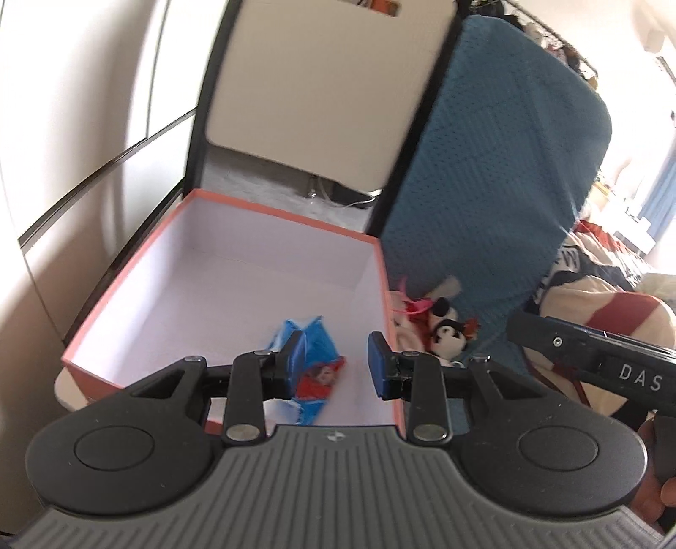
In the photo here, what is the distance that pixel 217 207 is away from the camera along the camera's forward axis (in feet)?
1.535

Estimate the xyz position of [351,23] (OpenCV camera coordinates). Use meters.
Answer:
(0.018, -0.343, 0.352)

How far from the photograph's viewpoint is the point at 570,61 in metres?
1.101

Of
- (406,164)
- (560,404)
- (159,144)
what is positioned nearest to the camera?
(560,404)

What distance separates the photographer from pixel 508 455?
4.9 centimetres

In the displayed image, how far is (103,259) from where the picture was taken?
488 millimetres

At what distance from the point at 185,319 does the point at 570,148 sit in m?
0.670

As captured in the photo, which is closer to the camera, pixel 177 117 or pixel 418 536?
pixel 418 536

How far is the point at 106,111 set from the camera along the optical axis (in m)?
0.353

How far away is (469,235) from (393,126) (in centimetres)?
21.5

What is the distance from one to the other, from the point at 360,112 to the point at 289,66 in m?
0.126

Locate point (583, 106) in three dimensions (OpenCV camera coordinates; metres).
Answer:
(0.416, -0.274, 0.369)

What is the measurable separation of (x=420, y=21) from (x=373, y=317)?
427 mm

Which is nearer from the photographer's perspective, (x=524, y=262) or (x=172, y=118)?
(x=524, y=262)

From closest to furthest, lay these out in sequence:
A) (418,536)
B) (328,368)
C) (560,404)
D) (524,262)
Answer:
(418,536), (560,404), (328,368), (524,262)

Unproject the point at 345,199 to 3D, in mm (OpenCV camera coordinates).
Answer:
(34, -366, 1706)

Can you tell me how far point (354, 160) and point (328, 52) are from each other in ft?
0.557

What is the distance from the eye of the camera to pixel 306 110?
0.427m

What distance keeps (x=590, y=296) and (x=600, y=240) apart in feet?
1.658

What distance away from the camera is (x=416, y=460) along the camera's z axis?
0.051 m

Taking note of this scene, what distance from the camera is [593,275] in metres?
0.517

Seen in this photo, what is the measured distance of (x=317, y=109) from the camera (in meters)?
0.425

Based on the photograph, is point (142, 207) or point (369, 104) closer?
point (369, 104)
